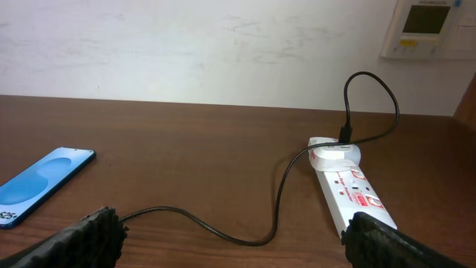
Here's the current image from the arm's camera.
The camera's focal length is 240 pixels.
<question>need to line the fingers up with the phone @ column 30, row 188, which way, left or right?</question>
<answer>left</answer>
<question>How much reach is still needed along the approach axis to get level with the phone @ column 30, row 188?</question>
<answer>0.191 m</answer>
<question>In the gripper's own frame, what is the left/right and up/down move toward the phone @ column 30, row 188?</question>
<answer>left 0.281 m; down 0.133 m</answer>
